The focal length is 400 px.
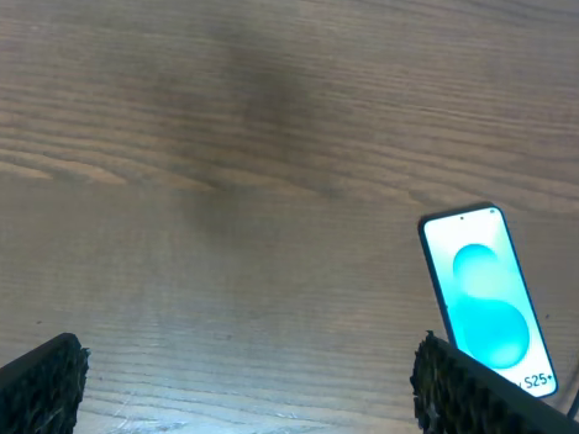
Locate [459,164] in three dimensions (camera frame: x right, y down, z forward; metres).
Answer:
(0.150, -0.047, 0.372)

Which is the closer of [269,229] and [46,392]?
[46,392]

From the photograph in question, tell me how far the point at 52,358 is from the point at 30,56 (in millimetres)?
347

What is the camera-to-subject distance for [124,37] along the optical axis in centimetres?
34.2

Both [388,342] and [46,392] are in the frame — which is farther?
[388,342]

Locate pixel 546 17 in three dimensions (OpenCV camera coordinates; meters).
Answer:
(0.255, -0.199, 0.421)

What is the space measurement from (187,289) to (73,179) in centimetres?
12.9

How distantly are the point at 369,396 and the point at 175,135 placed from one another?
10.35 inches

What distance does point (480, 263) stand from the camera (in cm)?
34.6

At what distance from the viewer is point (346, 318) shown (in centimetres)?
32.7

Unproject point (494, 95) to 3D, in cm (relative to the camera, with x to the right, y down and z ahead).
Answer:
(19.1, -11.4, 39.3)

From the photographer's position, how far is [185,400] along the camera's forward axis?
294 millimetres

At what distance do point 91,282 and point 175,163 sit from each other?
0.116 metres

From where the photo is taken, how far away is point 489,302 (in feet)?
1.116

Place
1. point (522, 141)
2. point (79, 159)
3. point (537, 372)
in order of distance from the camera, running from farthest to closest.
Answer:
1. point (522, 141)
2. point (537, 372)
3. point (79, 159)

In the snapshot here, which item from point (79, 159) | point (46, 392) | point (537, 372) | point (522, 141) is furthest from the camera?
point (522, 141)

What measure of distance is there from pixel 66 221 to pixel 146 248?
0.068m

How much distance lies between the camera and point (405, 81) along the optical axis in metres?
0.380

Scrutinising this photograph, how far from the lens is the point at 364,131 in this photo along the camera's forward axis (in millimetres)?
363

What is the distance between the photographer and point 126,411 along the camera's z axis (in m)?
0.285

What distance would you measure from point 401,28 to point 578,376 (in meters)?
0.340

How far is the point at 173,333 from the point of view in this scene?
302mm
